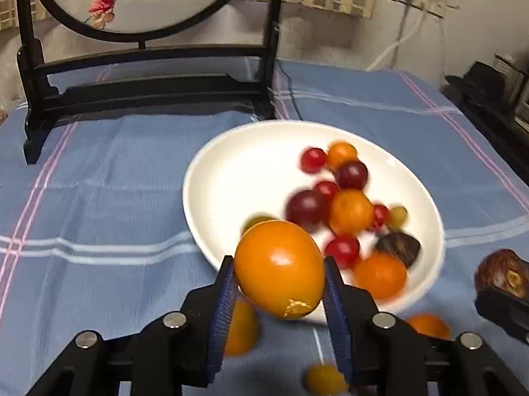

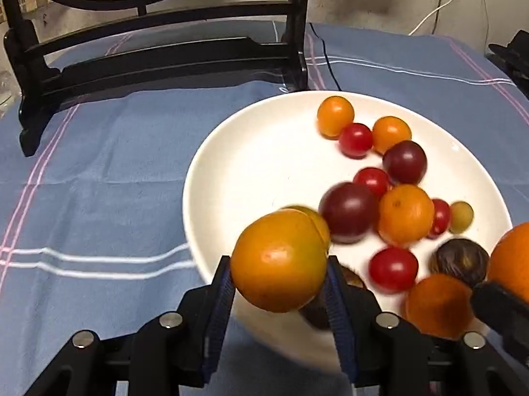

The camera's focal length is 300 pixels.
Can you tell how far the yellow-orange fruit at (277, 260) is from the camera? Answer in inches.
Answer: 3.8
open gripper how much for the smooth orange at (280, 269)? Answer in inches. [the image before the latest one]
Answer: 1.3
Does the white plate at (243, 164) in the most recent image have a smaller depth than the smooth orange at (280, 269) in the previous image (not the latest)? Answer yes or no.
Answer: No
